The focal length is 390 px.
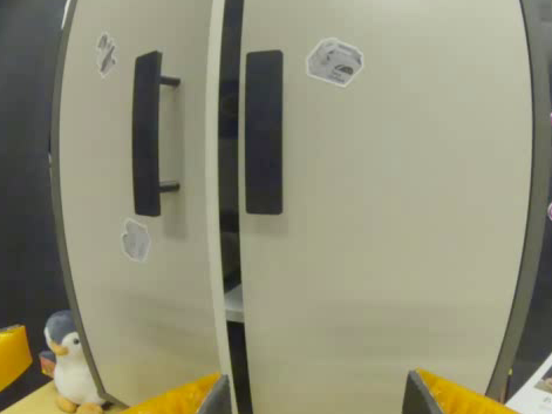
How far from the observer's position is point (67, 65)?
0.37m

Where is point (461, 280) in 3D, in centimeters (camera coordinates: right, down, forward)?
(15.5, 6.9, 28.4)

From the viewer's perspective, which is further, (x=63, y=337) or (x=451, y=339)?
(x=63, y=337)

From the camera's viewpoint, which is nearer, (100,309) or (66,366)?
(100,309)

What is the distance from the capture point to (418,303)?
295 millimetres

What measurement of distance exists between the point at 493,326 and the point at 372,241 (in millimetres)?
151

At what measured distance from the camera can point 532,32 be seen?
8.80 inches

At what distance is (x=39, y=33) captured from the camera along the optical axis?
66.6cm

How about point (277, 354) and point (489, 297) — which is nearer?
point (489, 297)

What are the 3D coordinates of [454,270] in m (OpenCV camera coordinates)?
(0.147, 0.058, 0.283)

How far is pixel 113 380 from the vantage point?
16.31 inches

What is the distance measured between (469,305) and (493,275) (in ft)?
0.12

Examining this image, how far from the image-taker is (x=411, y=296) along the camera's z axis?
0.29m

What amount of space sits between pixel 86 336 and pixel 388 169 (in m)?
0.43

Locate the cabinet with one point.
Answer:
(308, 141)

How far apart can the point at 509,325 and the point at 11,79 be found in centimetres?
99.0

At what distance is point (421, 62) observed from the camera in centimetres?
25.5

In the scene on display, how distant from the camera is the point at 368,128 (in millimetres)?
277
